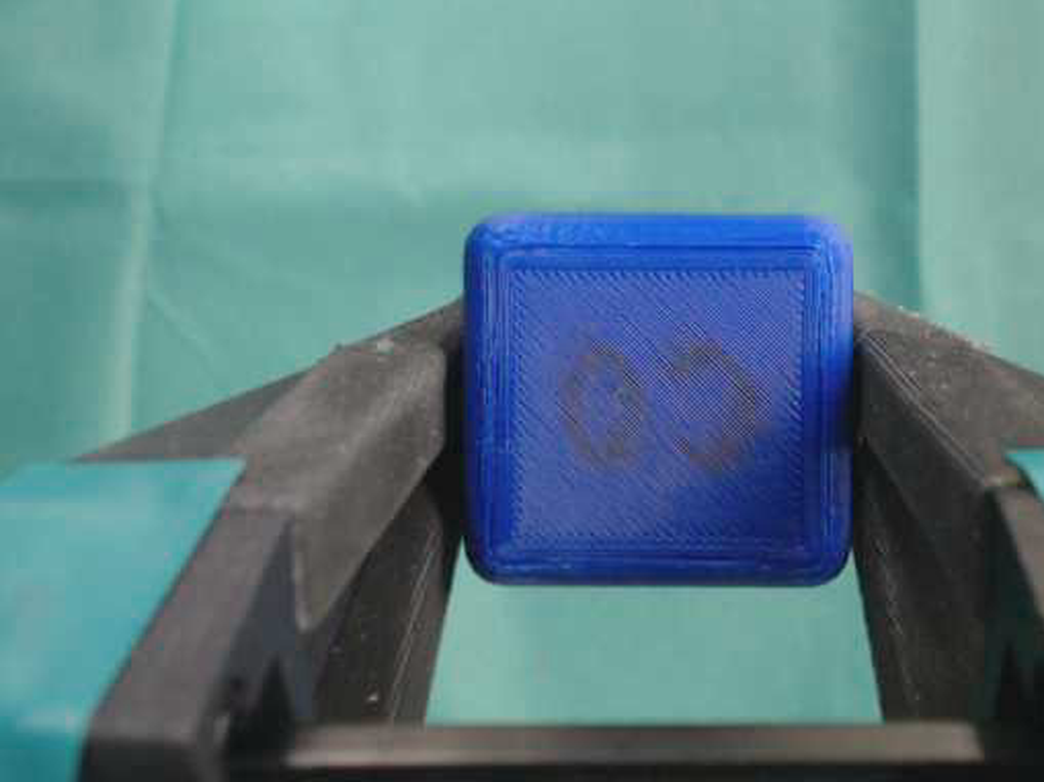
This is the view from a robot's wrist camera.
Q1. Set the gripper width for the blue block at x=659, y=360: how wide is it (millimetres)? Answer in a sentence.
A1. The width across the blue block at x=659, y=360 works out to 39 millimetres.

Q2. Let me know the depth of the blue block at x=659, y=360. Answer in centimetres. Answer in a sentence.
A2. The blue block at x=659, y=360 lies at roughly 13.4 centimetres from the camera.

